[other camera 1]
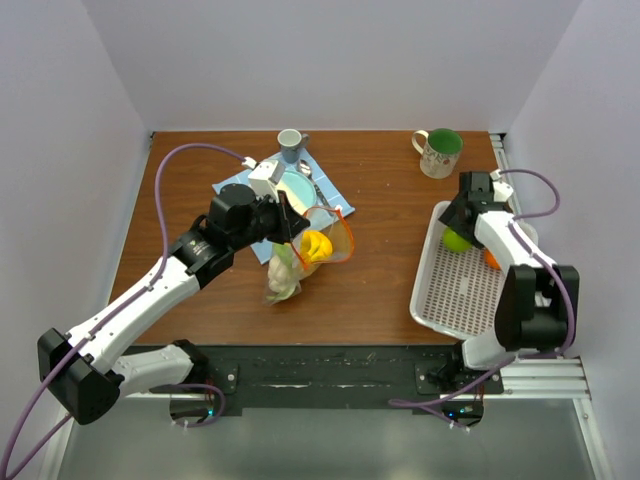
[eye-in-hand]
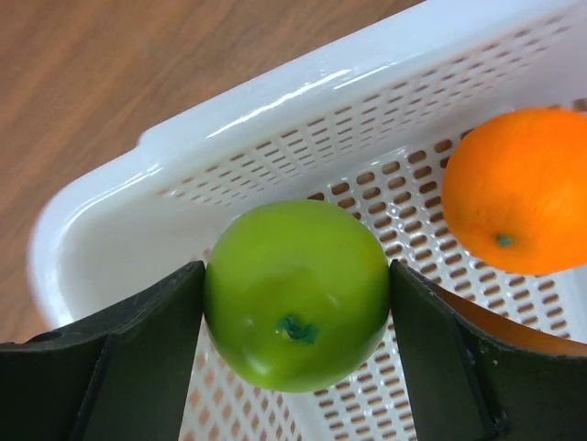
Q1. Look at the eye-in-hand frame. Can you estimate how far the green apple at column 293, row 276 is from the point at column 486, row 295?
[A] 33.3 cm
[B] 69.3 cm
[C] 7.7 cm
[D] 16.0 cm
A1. [D] 16.0 cm

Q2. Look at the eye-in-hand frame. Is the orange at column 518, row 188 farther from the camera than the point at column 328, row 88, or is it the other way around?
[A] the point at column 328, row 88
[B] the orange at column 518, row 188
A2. [B] the orange at column 518, row 188

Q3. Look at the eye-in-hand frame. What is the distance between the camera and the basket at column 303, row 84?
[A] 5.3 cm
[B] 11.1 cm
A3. [B] 11.1 cm

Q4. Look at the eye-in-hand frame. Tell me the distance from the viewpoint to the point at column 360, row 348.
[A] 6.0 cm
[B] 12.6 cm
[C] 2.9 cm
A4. [B] 12.6 cm

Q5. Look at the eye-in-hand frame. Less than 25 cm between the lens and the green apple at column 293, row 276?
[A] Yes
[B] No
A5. [A] Yes

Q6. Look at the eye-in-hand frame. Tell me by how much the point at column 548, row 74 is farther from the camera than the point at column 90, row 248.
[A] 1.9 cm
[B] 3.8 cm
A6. [B] 3.8 cm

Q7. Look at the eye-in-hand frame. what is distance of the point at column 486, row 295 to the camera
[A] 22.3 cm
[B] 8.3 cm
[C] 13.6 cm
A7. [A] 22.3 cm

